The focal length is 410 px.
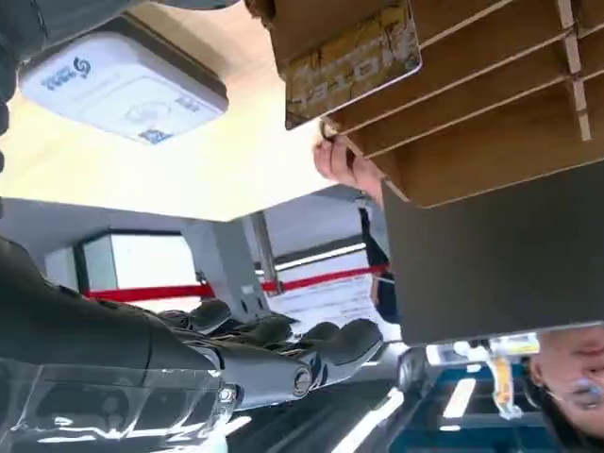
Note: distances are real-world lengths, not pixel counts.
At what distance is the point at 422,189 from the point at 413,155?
0.94 inches

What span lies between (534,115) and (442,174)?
0.058 meters

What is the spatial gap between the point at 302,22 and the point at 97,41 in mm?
121

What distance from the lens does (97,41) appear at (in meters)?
0.216

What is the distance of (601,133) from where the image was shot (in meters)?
0.222

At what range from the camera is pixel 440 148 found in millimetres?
263

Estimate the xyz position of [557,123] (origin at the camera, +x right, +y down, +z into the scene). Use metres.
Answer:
(0.141, -0.057, 0.232)

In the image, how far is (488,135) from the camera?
0.818 feet

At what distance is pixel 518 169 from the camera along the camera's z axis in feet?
0.786

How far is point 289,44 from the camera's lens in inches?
6.82

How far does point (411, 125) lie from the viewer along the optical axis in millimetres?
221

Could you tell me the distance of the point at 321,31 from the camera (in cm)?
16.5

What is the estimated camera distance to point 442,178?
261 mm

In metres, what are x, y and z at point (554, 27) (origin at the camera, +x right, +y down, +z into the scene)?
(0.100, -0.079, 0.167)

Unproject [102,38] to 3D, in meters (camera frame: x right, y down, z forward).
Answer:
(-0.109, -0.103, 0.215)
